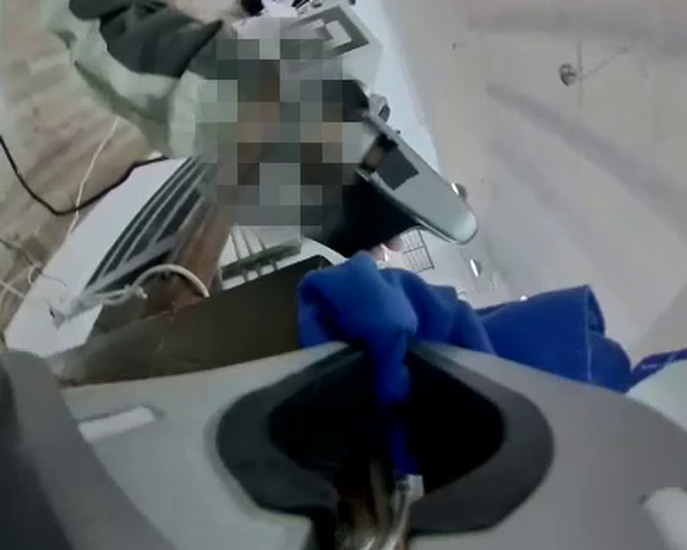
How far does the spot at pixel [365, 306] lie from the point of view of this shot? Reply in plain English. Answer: Maybe 3.5 in.
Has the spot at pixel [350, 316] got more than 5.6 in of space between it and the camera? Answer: no
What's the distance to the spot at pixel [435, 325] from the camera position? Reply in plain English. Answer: The spot at pixel [435, 325] sits about 3.8 in away.
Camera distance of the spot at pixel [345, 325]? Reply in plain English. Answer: Roughly 3.6 in.
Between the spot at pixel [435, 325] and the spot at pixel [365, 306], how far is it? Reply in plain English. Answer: It comes to 1.2 in.
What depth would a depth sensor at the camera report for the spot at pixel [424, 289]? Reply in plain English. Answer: Maybe 3.8 in.
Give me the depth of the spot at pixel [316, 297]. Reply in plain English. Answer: 3.9 in from the camera.
